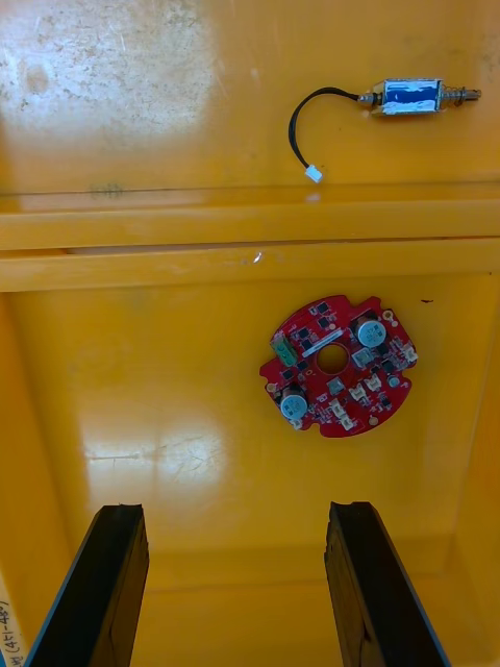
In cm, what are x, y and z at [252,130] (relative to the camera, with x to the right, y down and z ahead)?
(0.7, -10.2, 21.6)

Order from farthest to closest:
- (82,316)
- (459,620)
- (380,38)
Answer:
(459,620) > (82,316) > (380,38)

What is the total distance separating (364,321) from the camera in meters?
0.237

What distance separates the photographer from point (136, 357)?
258 millimetres

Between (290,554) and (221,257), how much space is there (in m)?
0.260

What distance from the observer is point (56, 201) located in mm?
223

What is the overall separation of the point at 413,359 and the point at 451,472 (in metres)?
0.114

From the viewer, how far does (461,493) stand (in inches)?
11.96

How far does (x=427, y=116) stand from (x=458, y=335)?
0.432 feet

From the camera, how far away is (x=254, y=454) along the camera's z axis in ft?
0.938

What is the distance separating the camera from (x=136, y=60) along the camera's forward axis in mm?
203

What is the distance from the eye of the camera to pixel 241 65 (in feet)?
0.672

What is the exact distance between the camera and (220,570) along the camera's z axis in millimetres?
324

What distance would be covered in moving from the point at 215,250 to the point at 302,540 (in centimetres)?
25.2

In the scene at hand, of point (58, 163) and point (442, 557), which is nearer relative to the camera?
point (58, 163)

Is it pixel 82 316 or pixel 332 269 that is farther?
pixel 82 316

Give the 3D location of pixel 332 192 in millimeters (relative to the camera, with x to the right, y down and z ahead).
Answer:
(49, -70, 217)

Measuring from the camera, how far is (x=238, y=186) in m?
0.225

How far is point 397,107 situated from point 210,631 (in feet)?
1.216

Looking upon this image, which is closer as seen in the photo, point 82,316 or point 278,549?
point 82,316

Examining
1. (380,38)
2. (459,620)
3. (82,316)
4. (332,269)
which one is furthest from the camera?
(459,620)

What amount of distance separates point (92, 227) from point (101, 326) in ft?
0.315

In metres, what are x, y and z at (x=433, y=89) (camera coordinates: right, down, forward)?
(0.095, -0.115, 0.198)
